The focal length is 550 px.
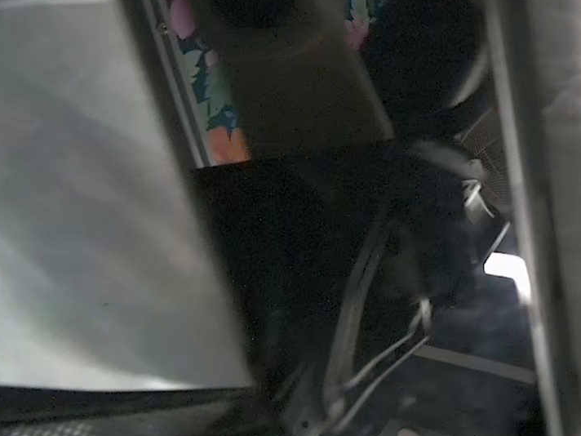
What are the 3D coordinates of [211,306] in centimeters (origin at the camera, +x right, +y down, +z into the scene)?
(-1.6, 2.0, 14.8)

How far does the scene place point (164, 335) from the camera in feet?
0.546

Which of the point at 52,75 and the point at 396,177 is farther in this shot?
the point at 52,75

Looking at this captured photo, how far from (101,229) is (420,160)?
9.7 centimetres

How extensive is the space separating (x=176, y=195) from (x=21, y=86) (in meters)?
0.046

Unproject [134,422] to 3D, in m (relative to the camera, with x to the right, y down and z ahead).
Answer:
(-0.028, 0.039, 0.133)

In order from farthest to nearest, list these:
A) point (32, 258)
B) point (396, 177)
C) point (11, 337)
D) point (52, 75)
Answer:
point (11, 337)
point (32, 258)
point (52, 75)
point (396, 177)

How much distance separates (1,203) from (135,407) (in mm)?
79

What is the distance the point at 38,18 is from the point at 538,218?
0.378 ft

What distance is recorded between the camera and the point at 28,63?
0.154 metres

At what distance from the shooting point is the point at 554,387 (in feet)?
0.292

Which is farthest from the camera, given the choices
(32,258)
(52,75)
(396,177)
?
(32,258)

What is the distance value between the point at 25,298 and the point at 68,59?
0.084m

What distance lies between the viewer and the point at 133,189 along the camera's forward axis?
14.9cm

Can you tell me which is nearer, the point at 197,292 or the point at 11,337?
the point at 197,292

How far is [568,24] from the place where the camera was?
0.069 metres

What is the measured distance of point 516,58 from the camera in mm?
74

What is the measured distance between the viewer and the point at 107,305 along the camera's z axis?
0.580 ft

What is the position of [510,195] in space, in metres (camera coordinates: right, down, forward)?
(0.034, -0.003, 0.082)

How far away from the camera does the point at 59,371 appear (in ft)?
0.689

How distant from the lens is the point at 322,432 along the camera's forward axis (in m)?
0.131

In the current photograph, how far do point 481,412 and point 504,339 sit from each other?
17mm

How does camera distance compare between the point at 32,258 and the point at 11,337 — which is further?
the point at 11,337
